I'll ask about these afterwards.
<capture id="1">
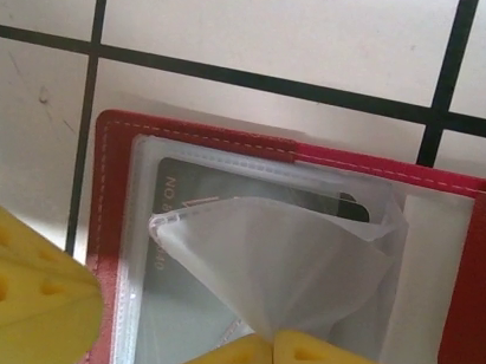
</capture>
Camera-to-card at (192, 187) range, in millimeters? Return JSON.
{"answer_mm": 127}
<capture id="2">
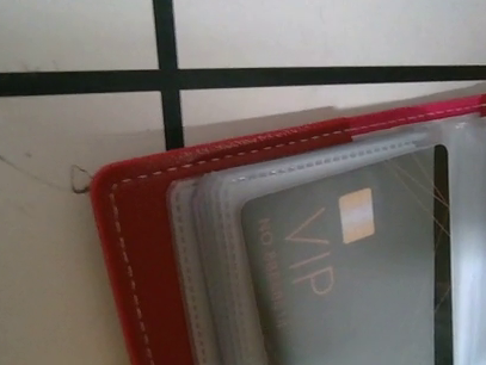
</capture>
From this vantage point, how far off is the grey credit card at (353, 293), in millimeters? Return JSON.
{"answer_mm": 104}
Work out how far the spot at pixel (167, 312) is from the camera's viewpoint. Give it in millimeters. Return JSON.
{"answer_mm": 92}
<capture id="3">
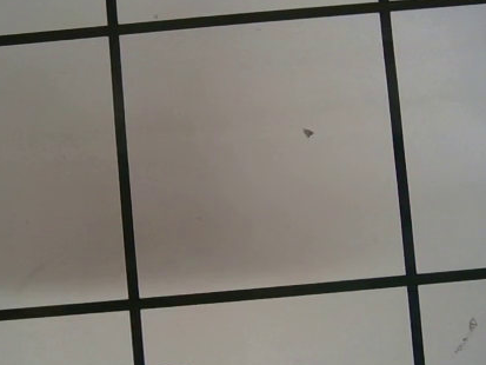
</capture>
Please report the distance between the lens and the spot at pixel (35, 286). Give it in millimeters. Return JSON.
{"answer_mm": 163}
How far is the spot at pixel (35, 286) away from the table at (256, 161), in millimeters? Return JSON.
{"answer_mm": 92}
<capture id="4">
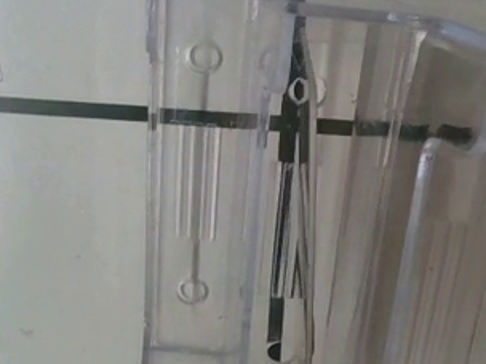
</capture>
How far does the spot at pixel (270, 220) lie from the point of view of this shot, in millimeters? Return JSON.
{"answer_mm": 159}
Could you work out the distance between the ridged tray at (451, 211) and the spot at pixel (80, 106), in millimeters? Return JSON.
{"answer_mm": 94}
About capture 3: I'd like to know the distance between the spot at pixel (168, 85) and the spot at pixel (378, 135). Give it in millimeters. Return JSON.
{"answer_mm": 78}
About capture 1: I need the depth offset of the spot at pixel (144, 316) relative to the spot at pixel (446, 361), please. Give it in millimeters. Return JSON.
{"answer_mm": 35}
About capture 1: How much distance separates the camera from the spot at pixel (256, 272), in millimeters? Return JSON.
{"answer_mm": 111}
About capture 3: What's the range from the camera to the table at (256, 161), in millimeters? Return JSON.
{"answer_mm": 170}
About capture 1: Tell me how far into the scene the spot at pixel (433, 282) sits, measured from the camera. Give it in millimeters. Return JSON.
{"answer_mm": 104}
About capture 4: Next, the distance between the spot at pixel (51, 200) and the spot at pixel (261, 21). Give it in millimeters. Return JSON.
{"answer_mm": 69}
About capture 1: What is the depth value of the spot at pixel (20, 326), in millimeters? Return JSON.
{"answer_mm": 85}
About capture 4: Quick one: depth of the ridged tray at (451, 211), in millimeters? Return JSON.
{"answer_mm": 154}
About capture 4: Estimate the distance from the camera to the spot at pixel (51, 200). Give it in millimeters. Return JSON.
{"answer_mm": 163}
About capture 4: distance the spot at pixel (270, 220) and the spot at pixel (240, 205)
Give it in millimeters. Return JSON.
{"answer_mm": 9}
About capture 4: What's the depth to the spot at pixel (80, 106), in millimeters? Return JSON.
{"answer_mm": 153}
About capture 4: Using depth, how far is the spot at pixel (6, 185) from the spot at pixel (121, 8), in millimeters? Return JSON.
{"answer_mm": 54}
